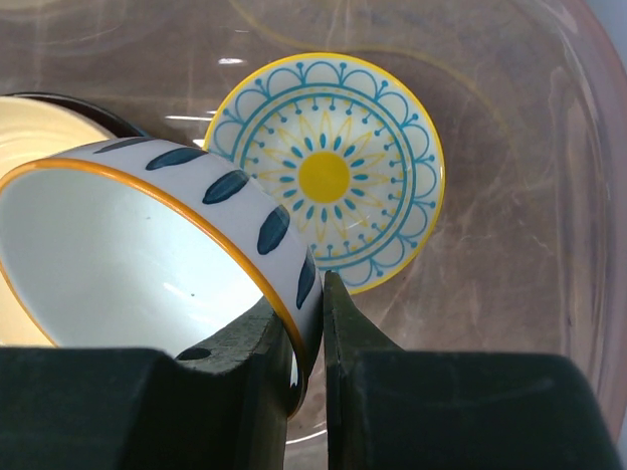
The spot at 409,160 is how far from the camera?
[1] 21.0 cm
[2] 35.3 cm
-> 1
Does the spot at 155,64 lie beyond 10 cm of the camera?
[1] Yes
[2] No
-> 1
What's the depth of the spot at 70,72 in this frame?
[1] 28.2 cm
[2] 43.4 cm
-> 1
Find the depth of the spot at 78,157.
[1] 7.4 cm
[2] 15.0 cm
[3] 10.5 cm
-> 3
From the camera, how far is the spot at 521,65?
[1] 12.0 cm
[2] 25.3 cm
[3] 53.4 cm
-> 2
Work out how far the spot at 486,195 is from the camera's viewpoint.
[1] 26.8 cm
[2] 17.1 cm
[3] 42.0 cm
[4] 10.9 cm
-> 1
